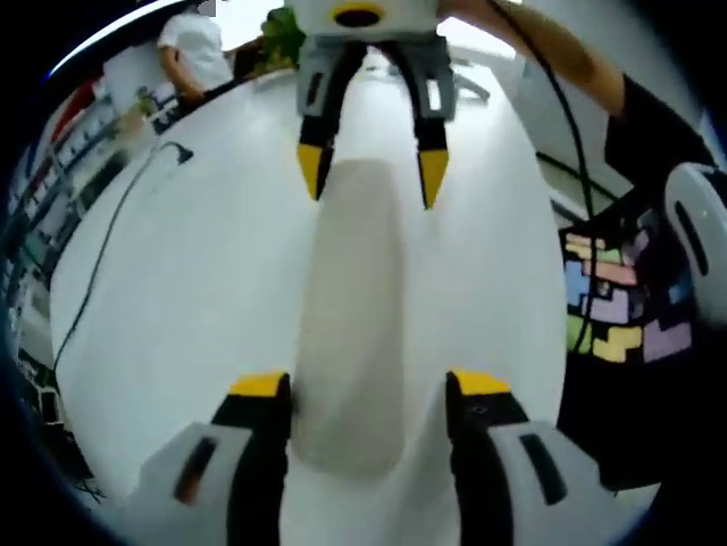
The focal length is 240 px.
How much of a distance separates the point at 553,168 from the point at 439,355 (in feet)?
8.174

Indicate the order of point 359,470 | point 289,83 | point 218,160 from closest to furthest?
point 359,470
point 218,160
point 289,83

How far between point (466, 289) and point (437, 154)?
0.100 meters

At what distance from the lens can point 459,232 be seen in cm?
19.5

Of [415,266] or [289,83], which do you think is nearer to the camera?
[415,266]

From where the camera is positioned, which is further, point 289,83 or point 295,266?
point 289,83

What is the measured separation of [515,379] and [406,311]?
0.091 meters

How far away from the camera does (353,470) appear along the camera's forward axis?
0.327 ft

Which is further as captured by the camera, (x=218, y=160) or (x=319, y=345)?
(x=218, y=160)

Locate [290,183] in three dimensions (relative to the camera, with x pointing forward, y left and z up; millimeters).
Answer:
(241, 90, 96)

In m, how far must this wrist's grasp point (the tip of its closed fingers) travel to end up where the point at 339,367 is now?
0.021

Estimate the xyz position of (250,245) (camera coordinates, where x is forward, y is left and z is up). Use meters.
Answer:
(0.193, 0.109, 0.022)

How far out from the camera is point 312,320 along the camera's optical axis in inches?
5.94

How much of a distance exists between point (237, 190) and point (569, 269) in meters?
0.401

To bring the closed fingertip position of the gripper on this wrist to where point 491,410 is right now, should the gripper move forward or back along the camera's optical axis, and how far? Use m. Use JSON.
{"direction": "back", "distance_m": 0.057}

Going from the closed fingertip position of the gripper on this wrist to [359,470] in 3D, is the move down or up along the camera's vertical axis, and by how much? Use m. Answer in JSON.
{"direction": "down", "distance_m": 0.063}

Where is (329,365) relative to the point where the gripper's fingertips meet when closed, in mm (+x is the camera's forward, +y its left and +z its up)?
(10, 23, -7)

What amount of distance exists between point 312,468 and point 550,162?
8.841 ft

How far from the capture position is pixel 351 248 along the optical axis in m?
0.182

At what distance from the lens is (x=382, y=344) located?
143mm

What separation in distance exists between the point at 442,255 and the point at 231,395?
16.7cm

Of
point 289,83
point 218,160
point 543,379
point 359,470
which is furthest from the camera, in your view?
point 289,83

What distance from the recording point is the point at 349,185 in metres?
0.220

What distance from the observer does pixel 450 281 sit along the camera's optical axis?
0.553ft

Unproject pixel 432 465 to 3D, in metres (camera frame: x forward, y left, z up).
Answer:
(0.100, -0.035, -0.113)

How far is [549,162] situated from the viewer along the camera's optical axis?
5.568 feet

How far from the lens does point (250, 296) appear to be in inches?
6.49
